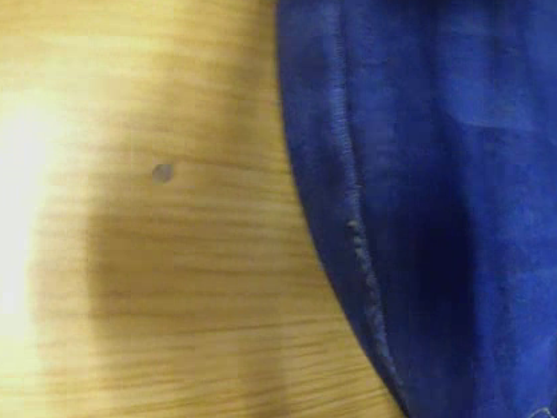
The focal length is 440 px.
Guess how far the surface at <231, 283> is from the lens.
About 95 mm.

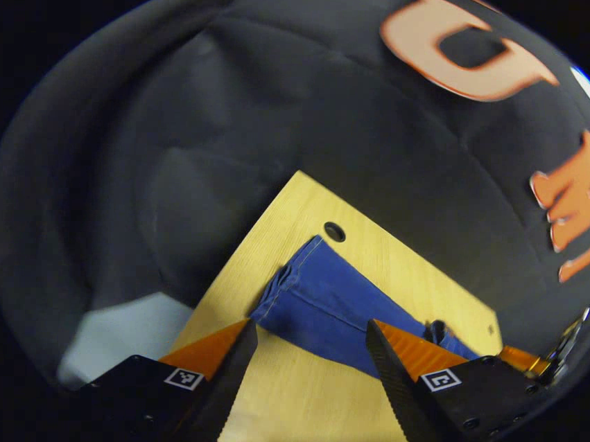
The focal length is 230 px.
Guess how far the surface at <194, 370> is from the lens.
About 70 mm.

